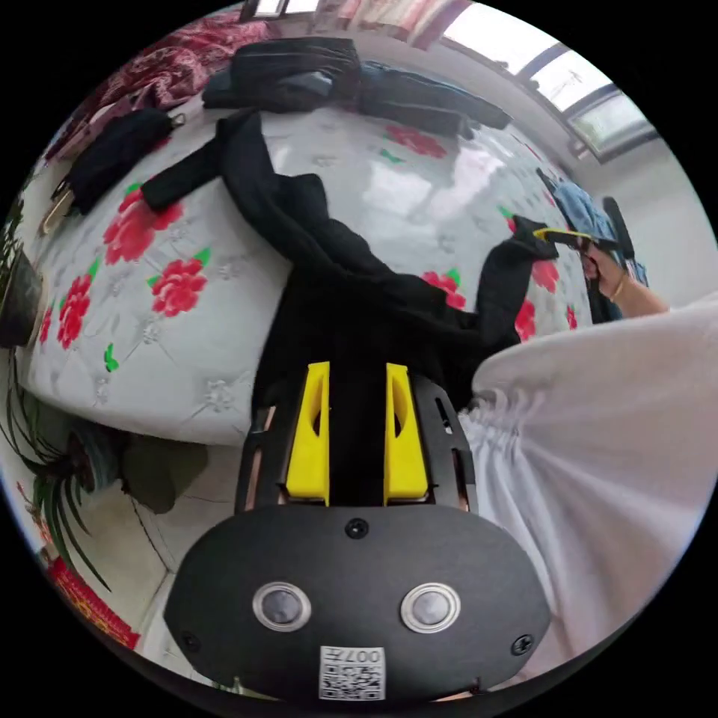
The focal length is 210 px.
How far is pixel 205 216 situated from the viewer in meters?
0.18

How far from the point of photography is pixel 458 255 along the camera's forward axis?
10.46 inches

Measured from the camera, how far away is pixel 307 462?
0.07m

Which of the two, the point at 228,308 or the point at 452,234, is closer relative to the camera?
the point at 228,308

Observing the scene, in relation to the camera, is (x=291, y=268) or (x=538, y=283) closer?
(x=291, y=268)

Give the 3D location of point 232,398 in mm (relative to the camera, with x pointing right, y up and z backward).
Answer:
(-124, -33, -179)

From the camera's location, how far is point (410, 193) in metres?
0.26

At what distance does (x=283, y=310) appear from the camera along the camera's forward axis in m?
0.20

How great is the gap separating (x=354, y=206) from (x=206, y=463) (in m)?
1.13

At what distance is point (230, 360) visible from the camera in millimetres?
181

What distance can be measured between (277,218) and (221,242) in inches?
3.20

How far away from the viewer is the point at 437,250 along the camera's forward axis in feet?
0.84

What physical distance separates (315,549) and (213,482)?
3.768 feet

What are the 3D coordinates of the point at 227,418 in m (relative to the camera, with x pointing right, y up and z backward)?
(-0.131, -0.053, -0.177)

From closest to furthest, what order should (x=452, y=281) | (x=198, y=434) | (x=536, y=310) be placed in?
1. (x=198, y=434)
2. (x=452, y=281)
3. (x=536, y=310)

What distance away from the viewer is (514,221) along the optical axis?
319 millimetres

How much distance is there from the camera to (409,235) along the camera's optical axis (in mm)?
248

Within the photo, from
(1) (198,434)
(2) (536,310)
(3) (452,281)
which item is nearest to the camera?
(1) (198,434)

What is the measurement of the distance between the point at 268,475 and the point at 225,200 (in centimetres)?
31.9

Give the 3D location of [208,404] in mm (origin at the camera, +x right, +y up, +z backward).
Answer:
(-150, -40, -172)

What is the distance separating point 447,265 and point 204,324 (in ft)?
1.01

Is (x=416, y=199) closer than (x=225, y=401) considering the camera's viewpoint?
No

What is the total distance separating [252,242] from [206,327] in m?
0.11
